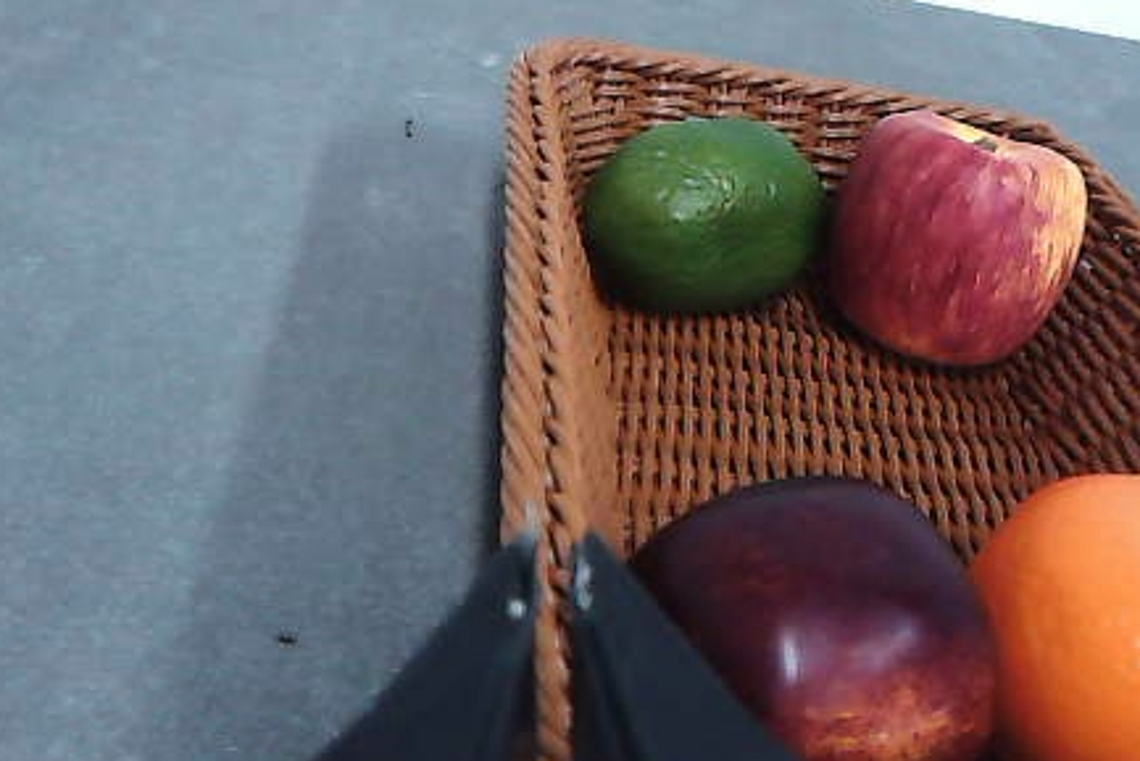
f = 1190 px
the green fruit at column 704, row 209 distance from viewpoint: 335 millimetres.
3D dist the apple at column 957, row 230 to the green fruit at column 704, row 209: 70 millimetres.
depth at the apple at column 957, row 230: 332 millimetres.
width across the green fruit at column 704, row 209: 72 millimetres.
gripper opening for the apple at column 957, row 230: 68 millimetres.
